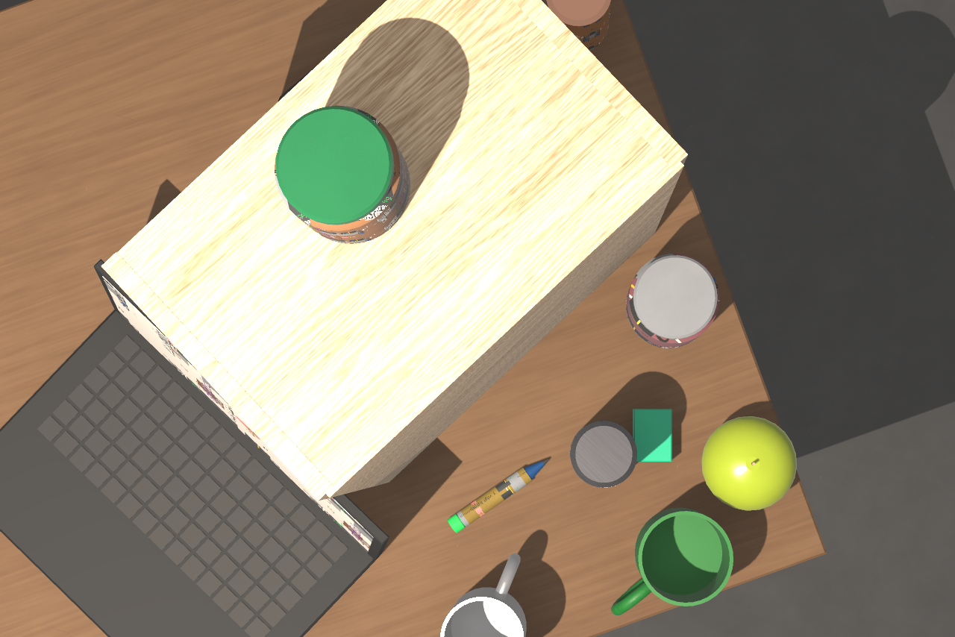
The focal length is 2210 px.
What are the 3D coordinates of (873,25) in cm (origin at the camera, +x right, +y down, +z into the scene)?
(47.1, -34.8, 263.4)

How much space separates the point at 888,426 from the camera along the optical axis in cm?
260.8

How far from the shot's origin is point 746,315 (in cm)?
262.2

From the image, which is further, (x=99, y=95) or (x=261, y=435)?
(x=99, y=95)

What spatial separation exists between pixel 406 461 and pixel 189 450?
197 mm

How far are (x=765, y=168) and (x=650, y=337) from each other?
0.880 meters

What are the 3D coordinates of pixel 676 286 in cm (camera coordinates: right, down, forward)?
(15.8, -2.5, 176.2)

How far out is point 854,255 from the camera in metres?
2.621

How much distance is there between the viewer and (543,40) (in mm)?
1423

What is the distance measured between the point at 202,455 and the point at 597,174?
0.599m

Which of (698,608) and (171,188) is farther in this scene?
(698,608)

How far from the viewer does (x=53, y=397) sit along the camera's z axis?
189.3 cm

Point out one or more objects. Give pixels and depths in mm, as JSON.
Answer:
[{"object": "jar", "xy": [342, 174], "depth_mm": 1309}, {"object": "mug", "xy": [679, 560], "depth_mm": 1873}]

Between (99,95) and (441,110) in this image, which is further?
(99,95)

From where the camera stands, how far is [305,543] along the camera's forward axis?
187.7 centimetres

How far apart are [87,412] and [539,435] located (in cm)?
38.6

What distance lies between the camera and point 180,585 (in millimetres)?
1880

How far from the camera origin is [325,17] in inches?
75.34
